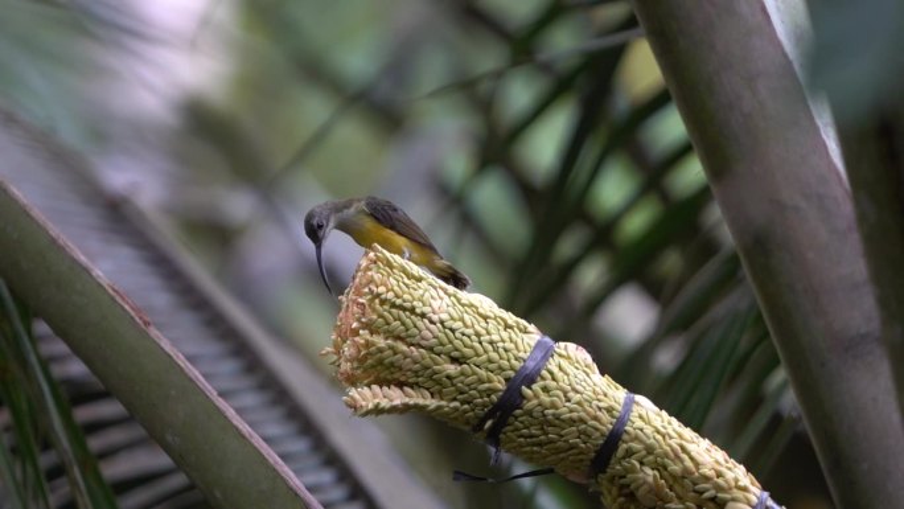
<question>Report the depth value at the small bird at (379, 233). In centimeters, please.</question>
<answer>~136 cm</answer>
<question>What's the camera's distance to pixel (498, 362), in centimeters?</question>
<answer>~81 cm</answer>
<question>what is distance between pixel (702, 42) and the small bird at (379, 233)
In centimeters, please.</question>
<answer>~55 cm</answer>
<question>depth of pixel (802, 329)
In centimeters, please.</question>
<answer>~84 cm</answer>
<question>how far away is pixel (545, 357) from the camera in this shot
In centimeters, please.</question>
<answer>~82 cm</answer>
